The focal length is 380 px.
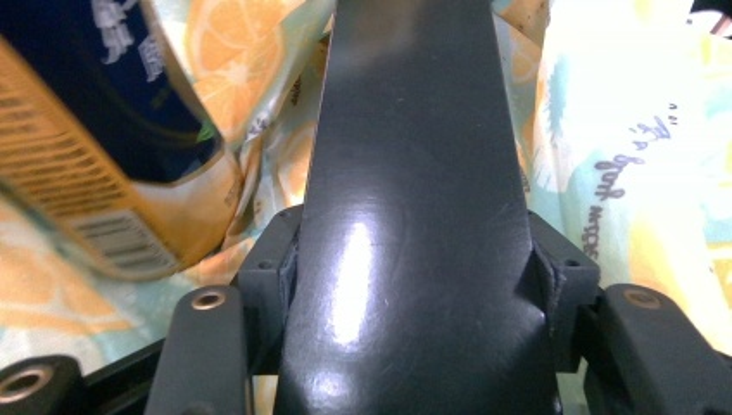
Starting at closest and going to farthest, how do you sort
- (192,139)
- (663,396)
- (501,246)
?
(663,396) < (501,246) < (192,139)

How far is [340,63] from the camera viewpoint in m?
0.12

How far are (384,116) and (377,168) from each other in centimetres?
1.6

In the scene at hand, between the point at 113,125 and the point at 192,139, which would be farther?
the point at 192,139

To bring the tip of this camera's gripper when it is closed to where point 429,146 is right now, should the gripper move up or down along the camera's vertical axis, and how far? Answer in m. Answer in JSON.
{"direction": "up", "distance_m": 0.023}

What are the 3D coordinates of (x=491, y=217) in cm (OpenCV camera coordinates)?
(2.8, 0.2, 8.4)

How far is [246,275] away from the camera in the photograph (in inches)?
2.88

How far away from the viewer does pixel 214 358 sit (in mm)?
55

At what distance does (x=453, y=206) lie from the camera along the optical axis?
0.09 meters

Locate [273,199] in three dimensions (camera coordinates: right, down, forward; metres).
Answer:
(-0.036, -0.003, 0.144)

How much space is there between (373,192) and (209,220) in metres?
0.06

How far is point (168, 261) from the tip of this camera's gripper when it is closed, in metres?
0.07

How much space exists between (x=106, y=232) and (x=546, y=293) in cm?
11.0

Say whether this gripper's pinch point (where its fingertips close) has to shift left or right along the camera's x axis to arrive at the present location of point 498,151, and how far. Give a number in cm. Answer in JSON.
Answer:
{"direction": "right", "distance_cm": 2.3}

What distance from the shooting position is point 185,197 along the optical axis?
11.0 cm

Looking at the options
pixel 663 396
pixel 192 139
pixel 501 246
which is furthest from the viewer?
pixel 192 139

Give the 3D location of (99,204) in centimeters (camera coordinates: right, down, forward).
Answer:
(-6.7, -0.1, 9.2)

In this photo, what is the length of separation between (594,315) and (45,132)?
11.1cm

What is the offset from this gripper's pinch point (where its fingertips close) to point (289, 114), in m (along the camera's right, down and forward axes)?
(-0.041, -0.045, 0.039)

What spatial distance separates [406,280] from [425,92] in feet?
0.18

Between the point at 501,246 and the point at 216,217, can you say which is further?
the point at 216,217

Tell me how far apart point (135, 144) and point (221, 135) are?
3.8 centimetres

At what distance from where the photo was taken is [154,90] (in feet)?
0.29

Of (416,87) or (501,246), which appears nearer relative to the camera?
(501,246)

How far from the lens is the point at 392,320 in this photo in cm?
7.4

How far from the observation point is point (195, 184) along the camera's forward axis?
112 mm

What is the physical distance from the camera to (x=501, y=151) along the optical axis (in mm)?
94
